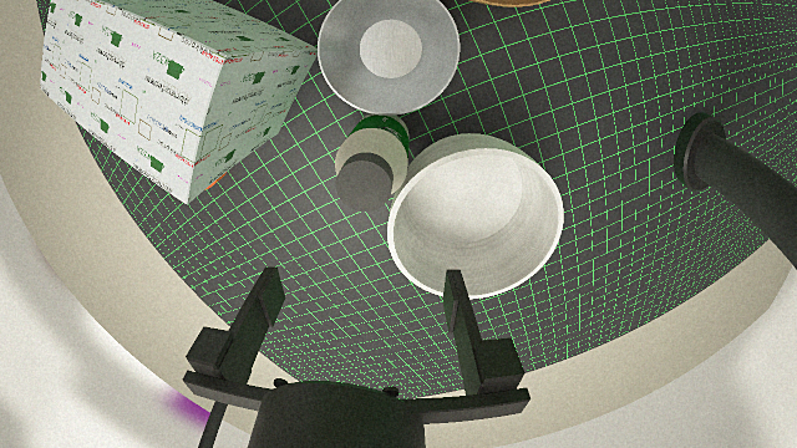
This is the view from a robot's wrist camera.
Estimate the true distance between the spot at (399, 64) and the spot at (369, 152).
3.3 inches
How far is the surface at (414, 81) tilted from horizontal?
50 degrees
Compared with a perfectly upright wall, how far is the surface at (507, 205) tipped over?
90 degrees
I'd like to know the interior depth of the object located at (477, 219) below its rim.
2.4 inches
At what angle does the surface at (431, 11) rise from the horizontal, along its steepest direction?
52 degrees
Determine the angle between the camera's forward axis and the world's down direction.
33 degrees
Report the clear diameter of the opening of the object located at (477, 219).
4.7 inches
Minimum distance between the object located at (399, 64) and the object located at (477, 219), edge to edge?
1.1 inches
